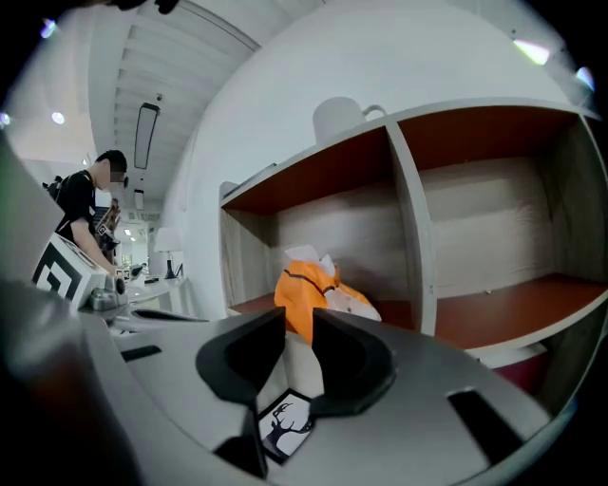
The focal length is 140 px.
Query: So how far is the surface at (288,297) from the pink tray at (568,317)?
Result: No pink tray visible.
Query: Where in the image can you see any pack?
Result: (307,289)
